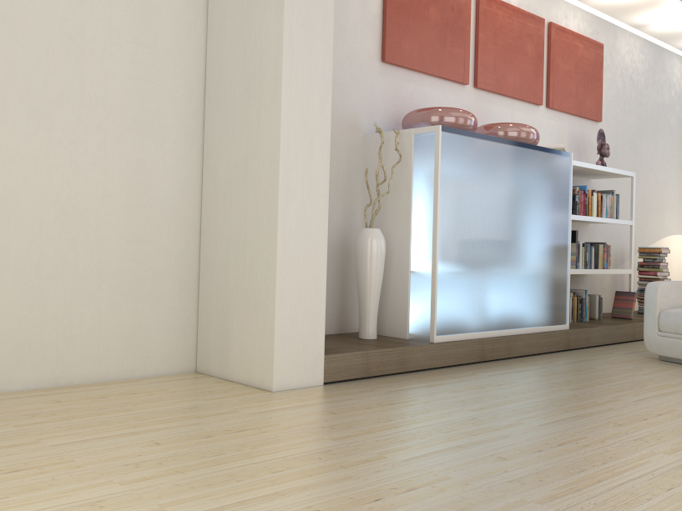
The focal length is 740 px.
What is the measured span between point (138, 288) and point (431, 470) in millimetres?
2145

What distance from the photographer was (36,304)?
3.67 meters

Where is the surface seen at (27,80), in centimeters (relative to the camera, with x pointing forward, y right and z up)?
(360, -155, 87)

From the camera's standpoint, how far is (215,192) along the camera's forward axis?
13.8 feet

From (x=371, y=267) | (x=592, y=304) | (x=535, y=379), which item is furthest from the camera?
(x=592, y=304)

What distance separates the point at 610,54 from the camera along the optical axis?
7717 mm

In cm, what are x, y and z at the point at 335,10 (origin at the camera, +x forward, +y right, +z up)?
(500, -4, 167)

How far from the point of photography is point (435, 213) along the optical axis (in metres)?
4.75

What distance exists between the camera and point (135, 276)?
4043 mm

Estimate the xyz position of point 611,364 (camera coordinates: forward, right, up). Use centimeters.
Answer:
(519, 186, -75)

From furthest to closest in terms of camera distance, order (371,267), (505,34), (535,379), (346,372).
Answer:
(505,34) → (371,267) → (535,379) → (346,372)

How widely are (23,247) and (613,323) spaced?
16.2ft

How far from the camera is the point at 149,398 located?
3.56m

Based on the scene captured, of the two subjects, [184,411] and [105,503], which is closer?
[105,503]

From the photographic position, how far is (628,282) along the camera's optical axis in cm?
809

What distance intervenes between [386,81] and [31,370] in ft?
10.3

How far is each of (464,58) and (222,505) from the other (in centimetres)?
465

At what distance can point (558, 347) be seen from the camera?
574cm

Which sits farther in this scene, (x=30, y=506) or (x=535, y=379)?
(x=535, y=379)

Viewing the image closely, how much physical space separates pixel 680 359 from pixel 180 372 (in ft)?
11.5

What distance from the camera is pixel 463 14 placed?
5.93m

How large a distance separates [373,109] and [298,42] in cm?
150
